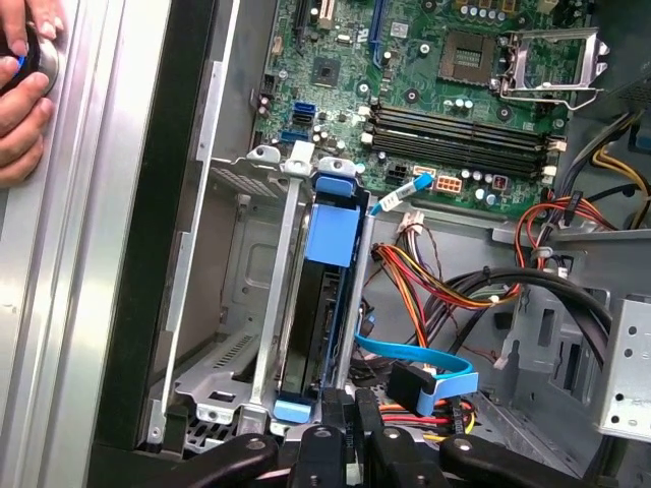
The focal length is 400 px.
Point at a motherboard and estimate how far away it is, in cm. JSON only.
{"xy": [390, 83], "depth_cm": 32.5}
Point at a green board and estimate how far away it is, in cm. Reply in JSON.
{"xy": [410, 27], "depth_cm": 32.4}
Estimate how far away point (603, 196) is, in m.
0.327
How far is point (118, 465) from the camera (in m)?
0.173
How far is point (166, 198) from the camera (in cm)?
17.2
